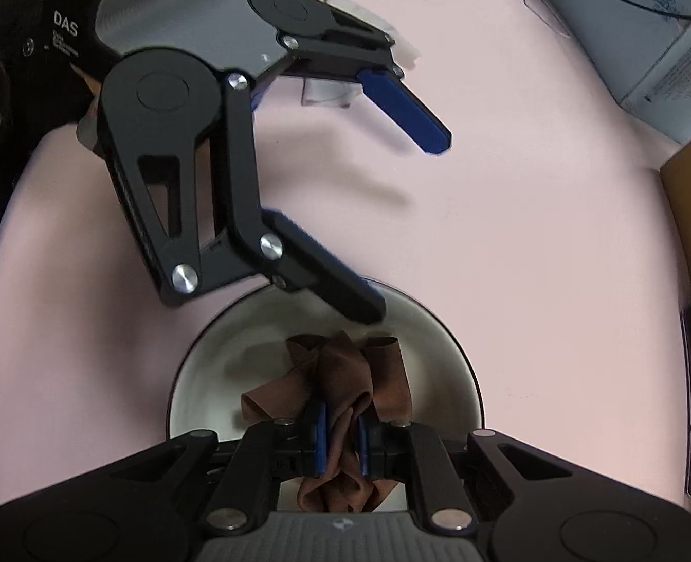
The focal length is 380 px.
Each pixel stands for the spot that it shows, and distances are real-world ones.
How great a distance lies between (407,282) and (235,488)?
165 millimetres

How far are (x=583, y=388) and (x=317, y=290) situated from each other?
198 mm

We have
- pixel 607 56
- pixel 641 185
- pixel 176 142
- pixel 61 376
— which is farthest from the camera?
pixel 607 56

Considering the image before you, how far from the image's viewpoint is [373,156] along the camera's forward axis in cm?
23.8

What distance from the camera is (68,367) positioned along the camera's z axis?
161mm

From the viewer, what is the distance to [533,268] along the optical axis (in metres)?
0.232

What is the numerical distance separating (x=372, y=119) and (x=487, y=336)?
6.36 inches

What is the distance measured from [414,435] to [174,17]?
151 mm

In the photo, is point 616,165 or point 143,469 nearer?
point 143,469

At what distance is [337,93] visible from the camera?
24.5 cm

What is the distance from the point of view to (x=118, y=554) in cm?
4.0

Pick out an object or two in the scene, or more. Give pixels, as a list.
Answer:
- dark bowl (196, 361)
- crumpled brown cloth (345, 376)

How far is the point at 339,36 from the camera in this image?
0.487 ft

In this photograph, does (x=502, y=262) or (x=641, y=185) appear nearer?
(x=502, y=262)

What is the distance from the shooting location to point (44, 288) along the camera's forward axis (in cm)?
17.1

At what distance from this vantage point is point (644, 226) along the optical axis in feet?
0.894

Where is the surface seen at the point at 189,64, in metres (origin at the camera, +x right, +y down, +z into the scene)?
(-0.049, -0.070, 0.101)

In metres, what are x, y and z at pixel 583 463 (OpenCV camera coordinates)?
(0.156, 0.114, 0.193)
